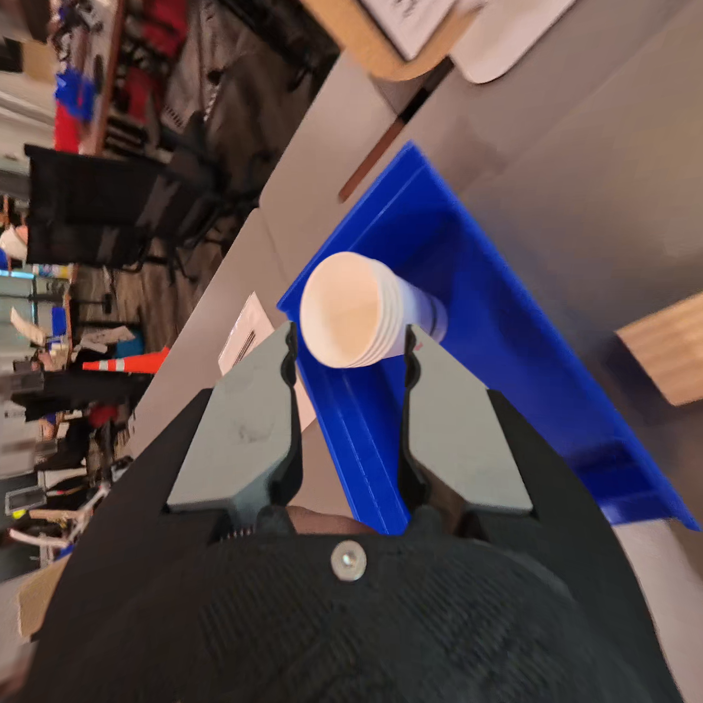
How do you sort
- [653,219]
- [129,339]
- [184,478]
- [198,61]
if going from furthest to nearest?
1. [129,339]
2. [198,61]
3. [653,219]
4. [184,478]

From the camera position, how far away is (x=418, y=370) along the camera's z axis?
101 mm

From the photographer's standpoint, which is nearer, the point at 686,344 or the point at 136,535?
the point at 136,535

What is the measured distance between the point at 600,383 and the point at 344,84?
0.473 meters

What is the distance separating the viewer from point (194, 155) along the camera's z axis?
1378 mm

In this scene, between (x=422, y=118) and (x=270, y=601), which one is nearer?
(x=270, y=601)

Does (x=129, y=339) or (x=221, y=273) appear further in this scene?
(x=129, y=339)

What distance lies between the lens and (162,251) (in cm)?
332.0

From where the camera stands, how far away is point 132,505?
0.061m

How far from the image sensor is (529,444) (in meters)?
0.075

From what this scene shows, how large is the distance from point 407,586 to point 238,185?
8.365 feet

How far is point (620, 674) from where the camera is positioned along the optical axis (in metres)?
0.039

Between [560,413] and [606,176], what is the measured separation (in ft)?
0.617

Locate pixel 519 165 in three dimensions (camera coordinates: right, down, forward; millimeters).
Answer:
(150, -166, 268)

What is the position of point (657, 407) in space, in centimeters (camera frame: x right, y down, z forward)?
(21.7, 4.0, 21.2)

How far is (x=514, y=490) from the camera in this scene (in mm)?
64

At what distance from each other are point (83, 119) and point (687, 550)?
3122 millimetres

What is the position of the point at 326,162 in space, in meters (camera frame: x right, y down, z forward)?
(-0.036, -0.274, 0.435)

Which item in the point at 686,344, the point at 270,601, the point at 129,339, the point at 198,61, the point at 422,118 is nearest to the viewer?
the point at 270,601

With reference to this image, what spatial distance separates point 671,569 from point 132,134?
10.013 ft

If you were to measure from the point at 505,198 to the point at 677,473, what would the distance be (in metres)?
0.250

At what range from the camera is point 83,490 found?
2021 millimetres

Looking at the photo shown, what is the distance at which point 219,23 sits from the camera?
227.3 centimetres
